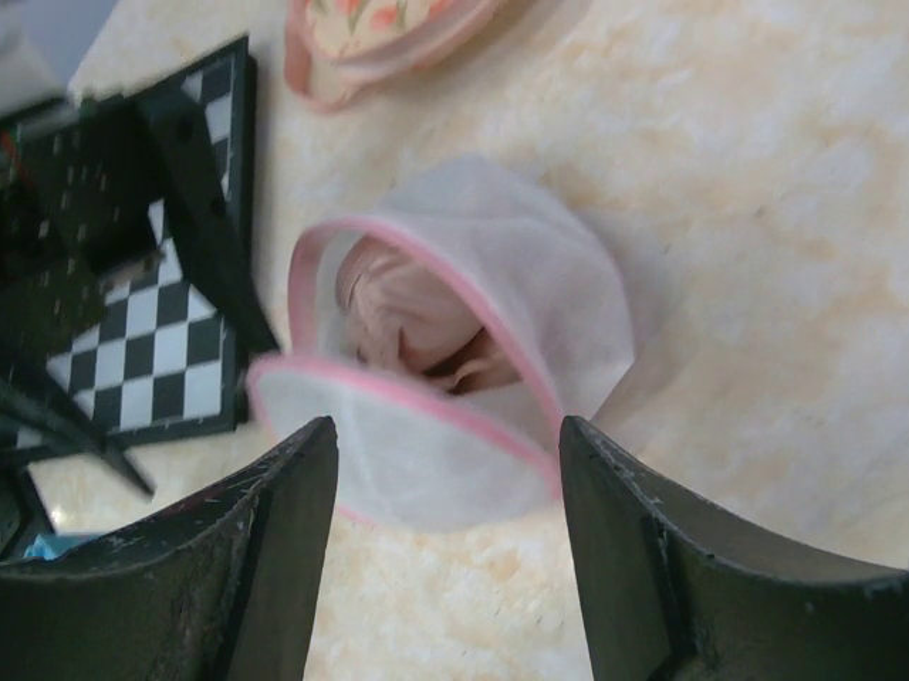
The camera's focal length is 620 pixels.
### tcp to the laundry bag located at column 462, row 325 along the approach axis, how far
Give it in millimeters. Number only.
104

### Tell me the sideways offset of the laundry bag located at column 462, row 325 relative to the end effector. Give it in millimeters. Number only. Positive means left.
-3

